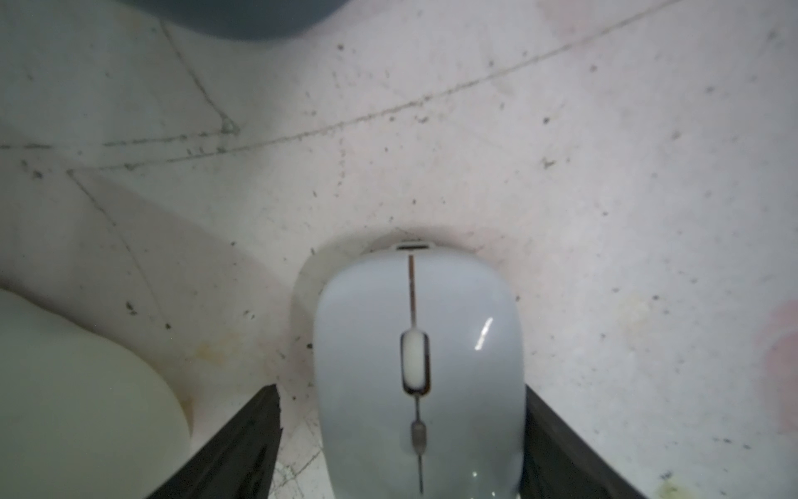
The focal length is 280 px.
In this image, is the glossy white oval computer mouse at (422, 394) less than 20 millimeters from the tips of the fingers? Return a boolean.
false
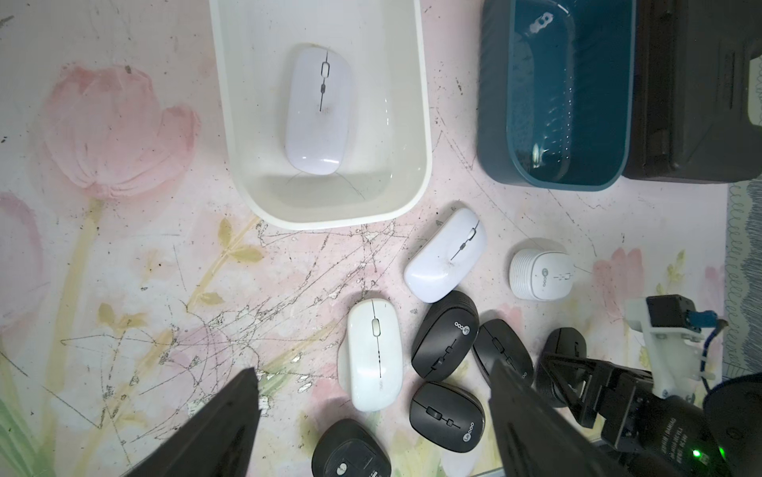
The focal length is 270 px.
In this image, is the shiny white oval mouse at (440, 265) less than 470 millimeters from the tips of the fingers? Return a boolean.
true
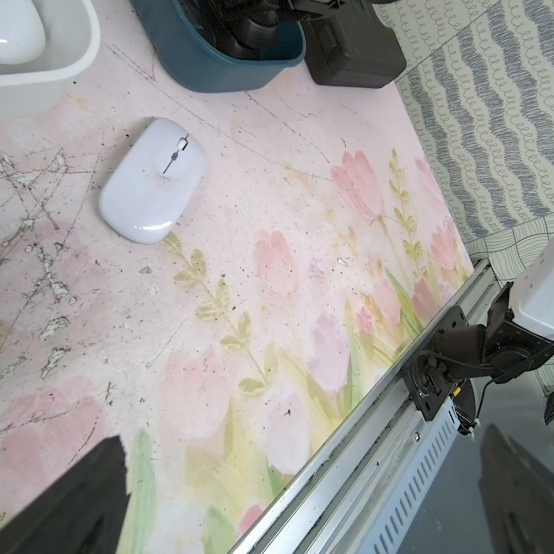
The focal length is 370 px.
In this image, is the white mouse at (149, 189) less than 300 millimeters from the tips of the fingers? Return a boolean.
true
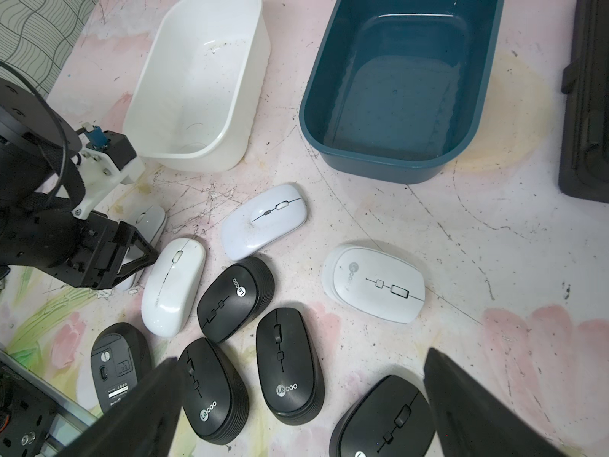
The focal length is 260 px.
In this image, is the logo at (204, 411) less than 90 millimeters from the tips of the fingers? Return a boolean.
false
